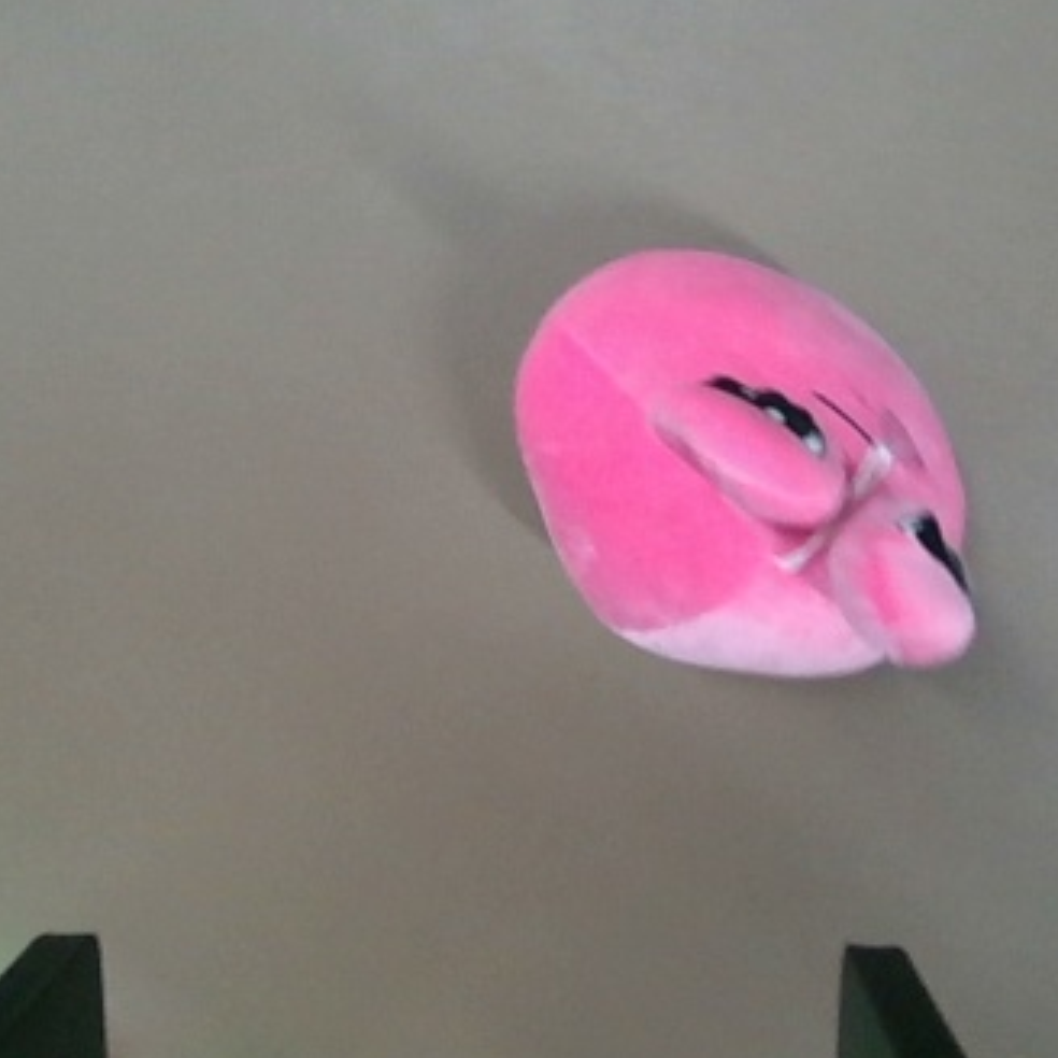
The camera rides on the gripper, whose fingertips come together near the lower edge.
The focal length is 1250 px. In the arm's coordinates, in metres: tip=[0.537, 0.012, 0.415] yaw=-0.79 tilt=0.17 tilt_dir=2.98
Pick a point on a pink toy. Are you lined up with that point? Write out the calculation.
Pink toy: pixel (740, 456)
Spot straight below the gripper: (635, 570)
Offset right in the image ≈ 0.036 m
Offset up in the image ≈ 0.049 m
Image right, in the arm's axes = (cos(yaw), sin(yaw)) = (cos(-0.79), sin(-0.79)) = (0.704, -0.710)
Image up, in the arm's axes = (-sin(yaw), cos(yaw)) = (0.710, 0.704)
Move = offset right * image right + offset up * image up = 0.036 * (0.704, -0.710) + 0.049 * (0.710, 0.704) = (0.060, 0.009) m
Goal = tip + move = (0.537, 0.012) + (0.060, 0.009) = (0.597, 0.021) m
Length of the move = sqrt(0.060^2 + 0.009^2) = 0.061 m
Lined up (within 0.02 m)? 0.061 >= 0.02, so no
